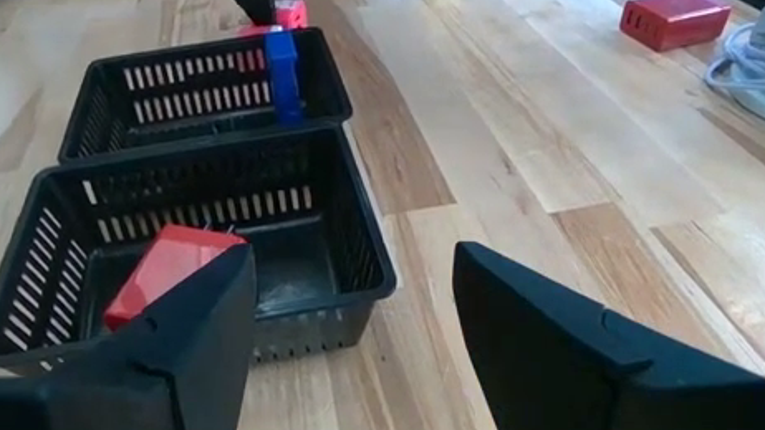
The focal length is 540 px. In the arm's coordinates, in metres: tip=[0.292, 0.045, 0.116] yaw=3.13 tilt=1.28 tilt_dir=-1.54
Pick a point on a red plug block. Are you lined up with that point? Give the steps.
Red plug block: pixel (673, 20)
Spot straight below the gripper: below the image
Gap right in the image ≈ 0.239 m
Gap up in the image ≈ 0.299 m
Image right, in the arm's axes = (cos(yaw), sin(yaw)) = (cos(3.13), sin(3.13)) = (-1.000, 0.012)
Image up, in the arm's axes = (-sin(yaw), cos(yaw)) = (-0.012, -1.000)
Move = gap right × image right + gap up × image up = 0.239 × (-1.000, 0.012) + 0.299 × (-0.012, -1.000) = (-0.243, -0.296) m
New position = tip + move = (0.292, 0.045) + (-0.243, -0.296) = (0.049, -0.251) m
Distance to move = √((-0.243)² + (-0.296)²) = 0.383 m
Lined up (within 0.02 m)? 0.383 ≥ 0.02, so no
